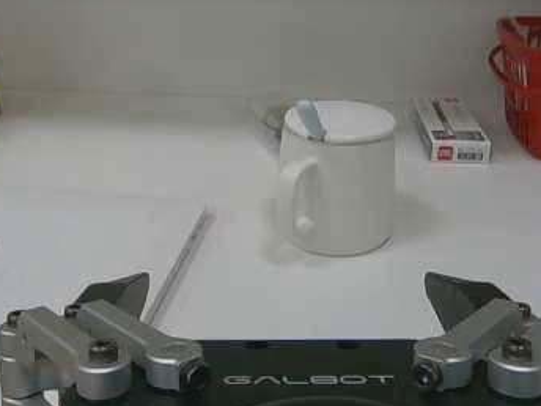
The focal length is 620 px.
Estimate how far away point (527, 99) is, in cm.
61.0
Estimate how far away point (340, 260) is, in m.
0.463
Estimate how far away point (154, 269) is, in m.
0.432
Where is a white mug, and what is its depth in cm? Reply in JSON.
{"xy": [337, 151], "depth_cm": 43.7}
